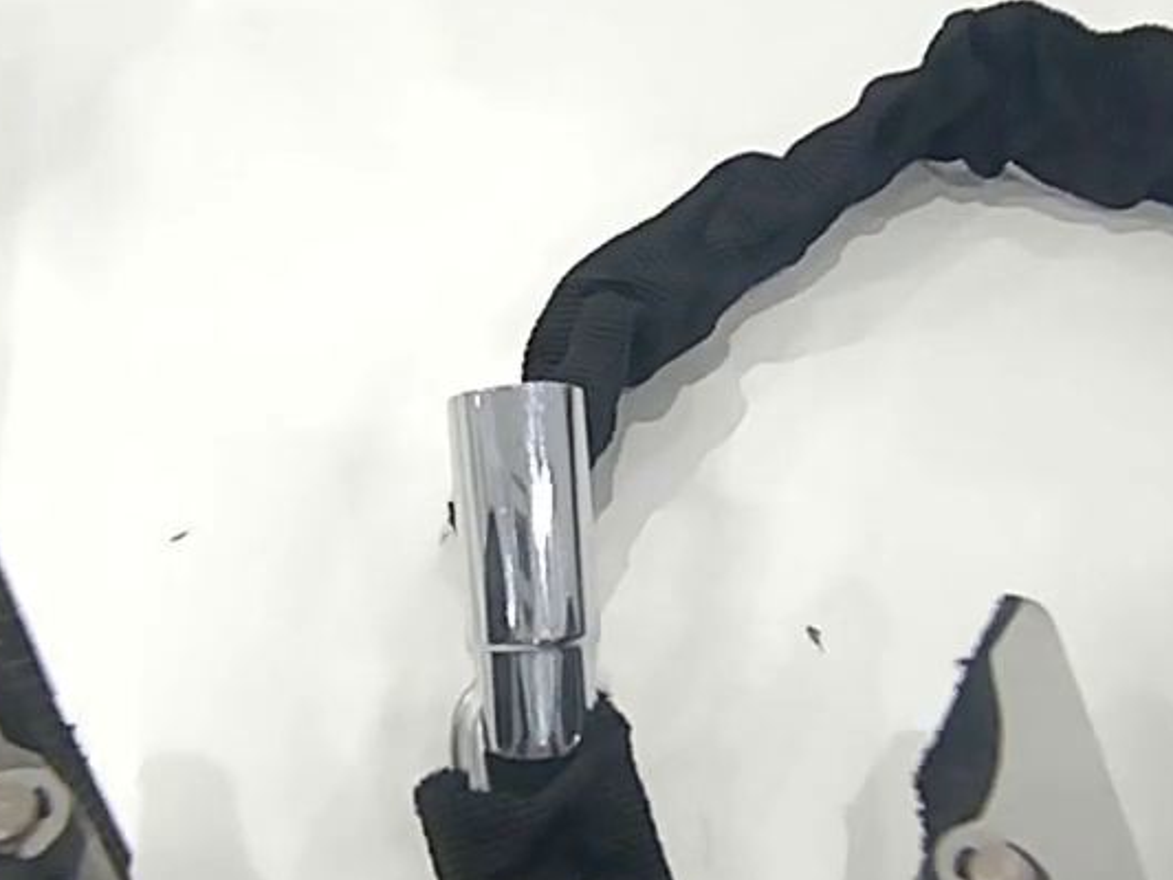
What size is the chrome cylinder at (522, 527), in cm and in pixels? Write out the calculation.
True size ≈ 4.8 cm
Edge pixels: (517, 386), (531, 757)
Apparent size = √((531 - 517)² + (757 - 386)²) = 371 px
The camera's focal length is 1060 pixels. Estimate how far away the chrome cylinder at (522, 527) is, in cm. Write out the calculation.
Distance from the camera = focal length · true size / apparent size = 1060 · 4.8 / 371 = 13.7 cm
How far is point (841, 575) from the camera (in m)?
0.169
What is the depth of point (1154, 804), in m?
0.146
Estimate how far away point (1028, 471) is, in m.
0.173
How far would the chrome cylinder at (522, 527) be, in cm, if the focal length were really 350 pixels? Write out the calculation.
Distance from the camera = focal length · true size / apparent size = 350 · 4.8 / 371 = 4.5 cm
